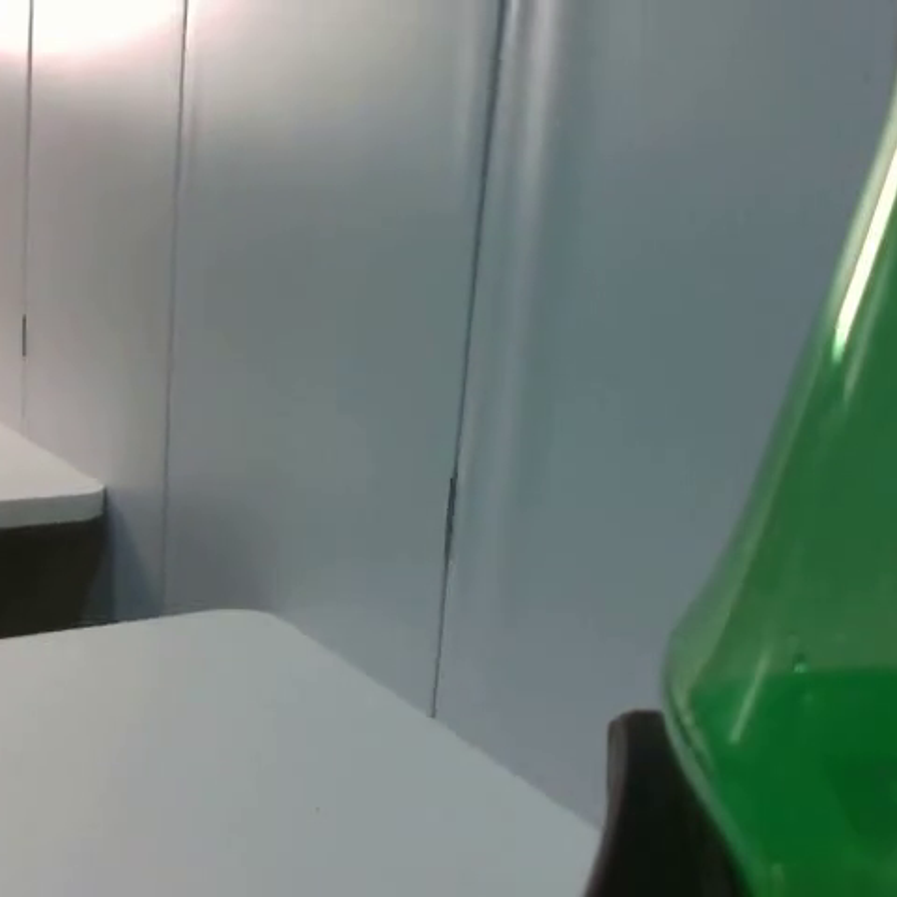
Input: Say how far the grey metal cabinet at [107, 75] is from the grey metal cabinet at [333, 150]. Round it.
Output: 37 cm
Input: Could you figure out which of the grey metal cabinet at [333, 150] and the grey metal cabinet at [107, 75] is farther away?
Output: The grey metal cabinet at [107, 75] is farther.
